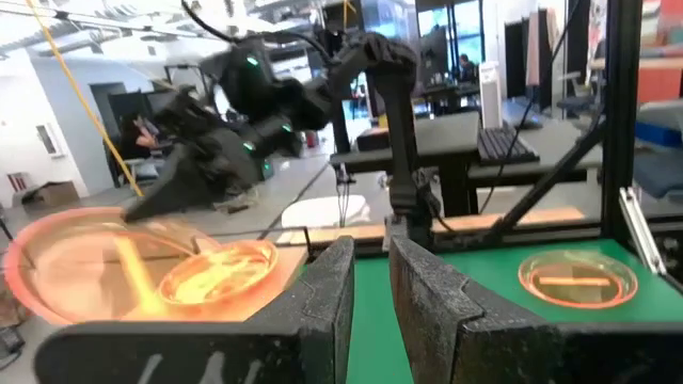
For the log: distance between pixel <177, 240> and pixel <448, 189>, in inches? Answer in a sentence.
From pixel <177, 240> to pixel <448, 189> it is 30.3 in.

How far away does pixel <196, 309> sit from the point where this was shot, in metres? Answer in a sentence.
Along the camera's viewing axis, pixel <196, 309> is 0.402 m out.

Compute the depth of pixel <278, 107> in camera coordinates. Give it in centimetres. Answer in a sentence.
Relative to the camera, pixel <278, 107> sits at a depth of 40.4 cm.

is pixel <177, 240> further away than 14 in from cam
Yes

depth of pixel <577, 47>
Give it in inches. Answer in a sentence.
The range from the camera to pixel <577, 47> is 170.3 in.

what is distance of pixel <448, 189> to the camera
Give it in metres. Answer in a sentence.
Pixel <448, 189> appears at a camera distance of 1.036 m.

